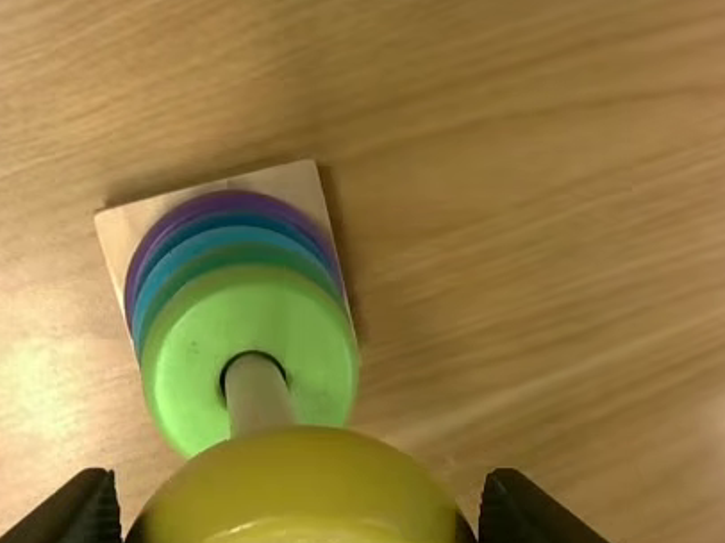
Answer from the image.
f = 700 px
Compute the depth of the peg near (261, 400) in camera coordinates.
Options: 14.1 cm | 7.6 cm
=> 14.1 cm
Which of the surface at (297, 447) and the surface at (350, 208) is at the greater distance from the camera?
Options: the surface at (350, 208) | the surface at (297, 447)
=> the surface at (350, 208)
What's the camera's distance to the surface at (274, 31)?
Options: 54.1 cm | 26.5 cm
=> 26.5 cm
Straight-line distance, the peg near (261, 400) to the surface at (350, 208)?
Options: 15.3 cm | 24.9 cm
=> 15.3 cm
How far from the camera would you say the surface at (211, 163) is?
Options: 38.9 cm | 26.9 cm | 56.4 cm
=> 26.9 cm
